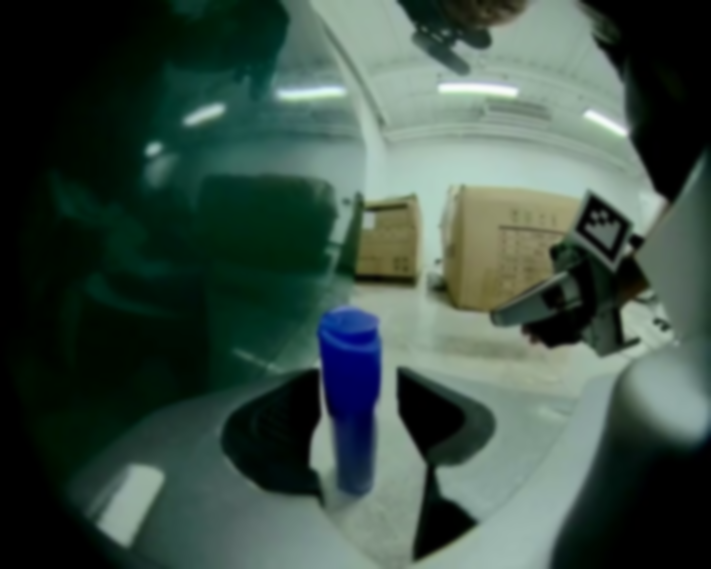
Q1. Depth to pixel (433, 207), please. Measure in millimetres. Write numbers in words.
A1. two thousand seven hundred thirty-eight millimetres

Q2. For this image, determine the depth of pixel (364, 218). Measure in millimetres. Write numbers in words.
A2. nine hundred seventy-four millimetres

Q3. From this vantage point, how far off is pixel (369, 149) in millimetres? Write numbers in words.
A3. one thousand eight hundred sixty-four millimetres

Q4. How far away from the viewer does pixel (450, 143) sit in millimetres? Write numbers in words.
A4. two thousand three hundred fifty-six millimetres

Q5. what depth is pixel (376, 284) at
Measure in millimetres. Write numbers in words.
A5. one thousand forty-seven millimetres

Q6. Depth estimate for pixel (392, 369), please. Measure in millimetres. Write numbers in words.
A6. two hundred eighty-eight millimetres

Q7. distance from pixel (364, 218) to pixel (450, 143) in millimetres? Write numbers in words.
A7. three thousand one hundred seventy-one millimetres

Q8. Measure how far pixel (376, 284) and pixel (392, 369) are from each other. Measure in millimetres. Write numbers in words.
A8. seven hundred eighty millimetres

